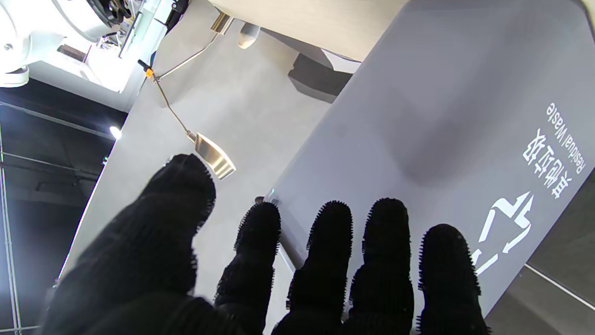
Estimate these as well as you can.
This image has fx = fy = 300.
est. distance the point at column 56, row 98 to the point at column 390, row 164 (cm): 631.8
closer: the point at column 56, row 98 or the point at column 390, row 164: point at column 390, row 164
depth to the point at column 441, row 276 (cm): 11.1
